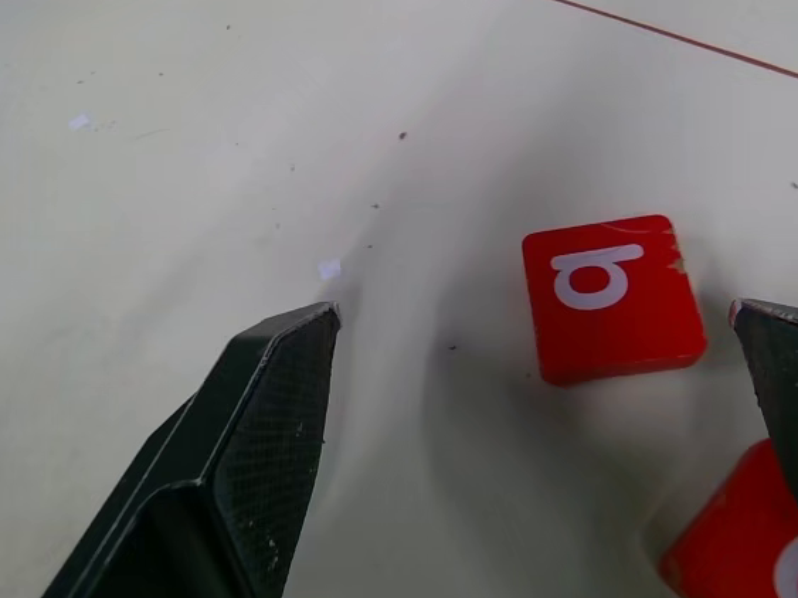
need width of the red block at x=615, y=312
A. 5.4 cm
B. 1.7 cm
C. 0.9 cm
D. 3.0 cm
D.
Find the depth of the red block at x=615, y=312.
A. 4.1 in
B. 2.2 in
A.
